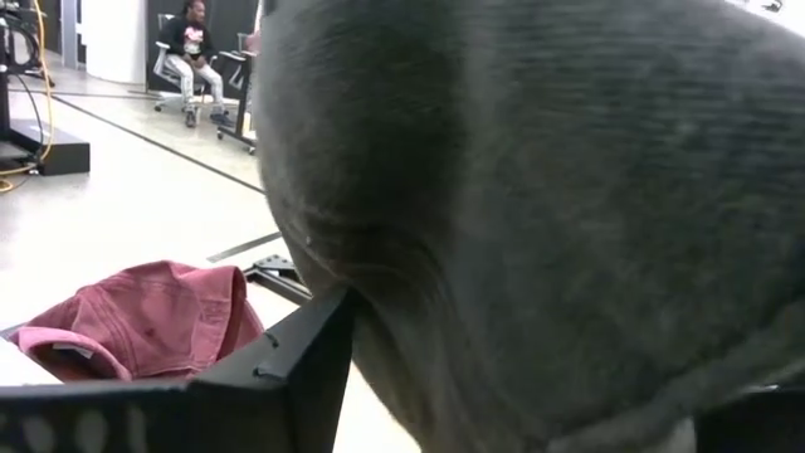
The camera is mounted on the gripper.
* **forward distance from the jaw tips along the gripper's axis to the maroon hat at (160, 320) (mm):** 237
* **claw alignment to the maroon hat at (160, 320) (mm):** 247 to the left, then 158 down
